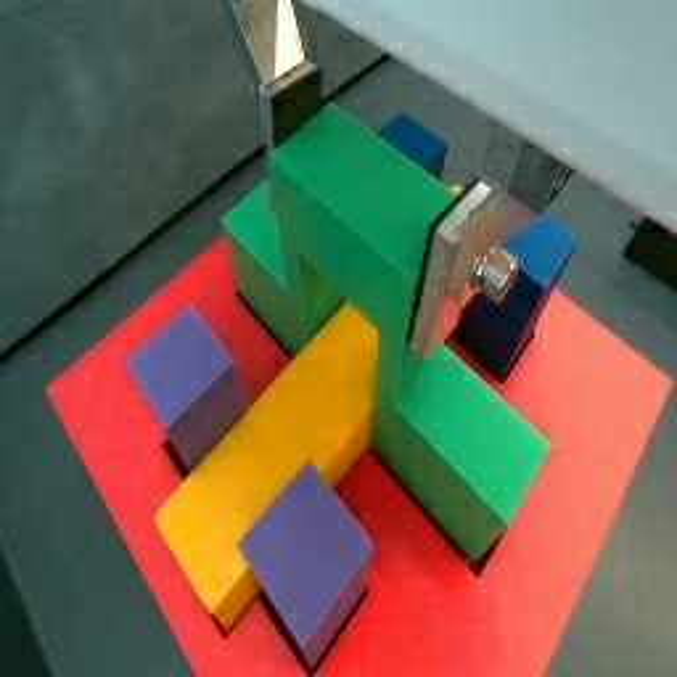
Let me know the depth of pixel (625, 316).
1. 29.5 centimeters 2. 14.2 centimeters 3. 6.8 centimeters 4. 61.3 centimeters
1.
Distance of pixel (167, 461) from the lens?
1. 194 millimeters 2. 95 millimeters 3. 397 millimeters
1.
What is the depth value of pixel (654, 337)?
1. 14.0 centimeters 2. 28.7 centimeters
2.
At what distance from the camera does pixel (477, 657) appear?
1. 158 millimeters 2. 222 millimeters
1.
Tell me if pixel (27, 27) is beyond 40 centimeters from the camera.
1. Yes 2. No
2.
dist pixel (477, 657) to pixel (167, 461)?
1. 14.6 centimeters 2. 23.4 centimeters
1.
